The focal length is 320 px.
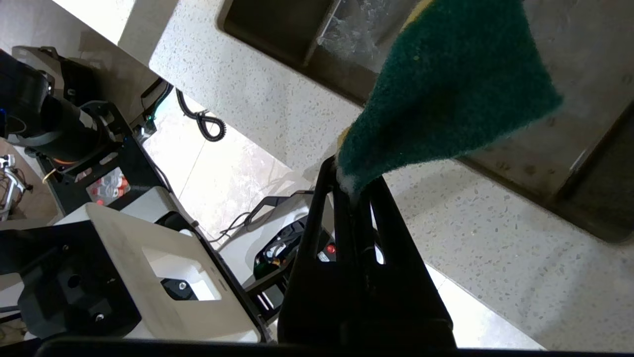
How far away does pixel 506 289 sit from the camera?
28.5cm

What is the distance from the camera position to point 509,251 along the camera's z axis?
0.932 feet

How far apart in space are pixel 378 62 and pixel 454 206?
0.337 metres

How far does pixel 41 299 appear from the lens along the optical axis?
0.213 m

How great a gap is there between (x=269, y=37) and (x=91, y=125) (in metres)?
0.321

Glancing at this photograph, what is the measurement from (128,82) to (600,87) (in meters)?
2.060

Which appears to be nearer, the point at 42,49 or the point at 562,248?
the point at 562,248

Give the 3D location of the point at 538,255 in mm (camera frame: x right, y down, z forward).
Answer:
(193, 66, 275)

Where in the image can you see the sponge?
(446, 93)

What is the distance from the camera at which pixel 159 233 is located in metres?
0.361

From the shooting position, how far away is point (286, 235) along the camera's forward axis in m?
1.145

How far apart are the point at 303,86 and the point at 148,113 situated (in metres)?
1.652

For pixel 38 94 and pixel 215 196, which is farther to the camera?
pixel 215 196

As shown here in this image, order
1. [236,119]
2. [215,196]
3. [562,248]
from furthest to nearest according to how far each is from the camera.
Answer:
1. [215,196]
2. [236,119]
3. [562,248]

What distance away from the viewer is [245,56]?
0.409 m

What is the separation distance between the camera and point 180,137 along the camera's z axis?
164.6cm

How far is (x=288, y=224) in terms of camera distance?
1.144 m

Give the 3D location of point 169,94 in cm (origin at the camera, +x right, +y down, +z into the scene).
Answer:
(-78.7, -45.5, 169.9)
